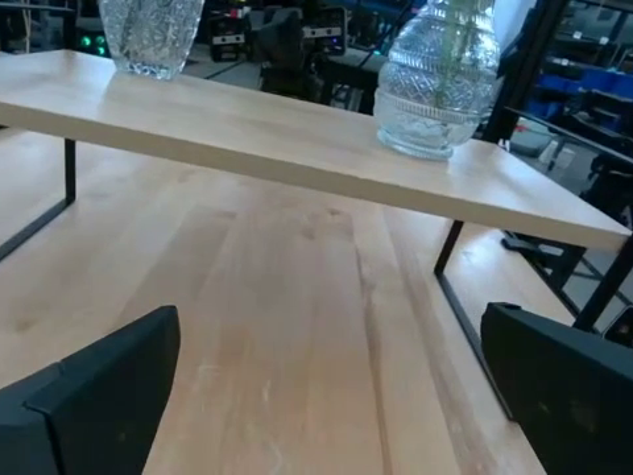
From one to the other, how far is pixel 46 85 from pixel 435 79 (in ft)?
0.80

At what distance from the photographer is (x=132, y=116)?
228mm

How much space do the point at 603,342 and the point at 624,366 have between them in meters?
0.01

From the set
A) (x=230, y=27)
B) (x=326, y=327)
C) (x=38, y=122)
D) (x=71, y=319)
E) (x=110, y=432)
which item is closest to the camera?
(x=110, y=432)

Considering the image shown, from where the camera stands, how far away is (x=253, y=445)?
0.23 m

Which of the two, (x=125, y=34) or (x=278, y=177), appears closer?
(x=278, y=177)

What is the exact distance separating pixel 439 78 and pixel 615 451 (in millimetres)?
246

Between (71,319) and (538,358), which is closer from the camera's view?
(538,358)

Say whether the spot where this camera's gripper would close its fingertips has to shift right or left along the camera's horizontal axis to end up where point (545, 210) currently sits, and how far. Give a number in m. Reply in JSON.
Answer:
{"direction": "right", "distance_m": 0.124}

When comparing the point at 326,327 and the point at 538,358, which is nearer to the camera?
the point at 538,358

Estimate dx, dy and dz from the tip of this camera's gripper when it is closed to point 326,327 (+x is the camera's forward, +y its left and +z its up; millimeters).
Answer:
(235, -5, -53)

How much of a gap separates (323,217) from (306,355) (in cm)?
25.6

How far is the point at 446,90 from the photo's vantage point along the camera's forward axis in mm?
277

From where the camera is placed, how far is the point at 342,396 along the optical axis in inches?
11.15

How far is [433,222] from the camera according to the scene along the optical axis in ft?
1.99

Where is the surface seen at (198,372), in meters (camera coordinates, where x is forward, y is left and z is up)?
(0.270, 0.077, -0.088)

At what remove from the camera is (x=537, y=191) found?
27.4 cm

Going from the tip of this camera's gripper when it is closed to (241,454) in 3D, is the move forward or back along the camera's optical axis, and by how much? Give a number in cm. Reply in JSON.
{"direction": "forward", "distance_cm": 11.8}

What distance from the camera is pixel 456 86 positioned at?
27.6cm

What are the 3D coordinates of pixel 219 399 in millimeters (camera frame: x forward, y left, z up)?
(256, 60, -99)

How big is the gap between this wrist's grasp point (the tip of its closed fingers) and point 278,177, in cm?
13.0

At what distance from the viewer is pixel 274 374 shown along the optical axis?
0.939 ft

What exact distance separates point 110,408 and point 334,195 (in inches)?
21.64

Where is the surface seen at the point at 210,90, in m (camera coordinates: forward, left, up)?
(0.348, 0.088, 0.121)

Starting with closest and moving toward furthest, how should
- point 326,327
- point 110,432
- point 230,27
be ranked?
point 110,432, point 326,327, point 230,27

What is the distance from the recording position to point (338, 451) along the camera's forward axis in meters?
0.24

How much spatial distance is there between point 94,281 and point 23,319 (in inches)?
2.39
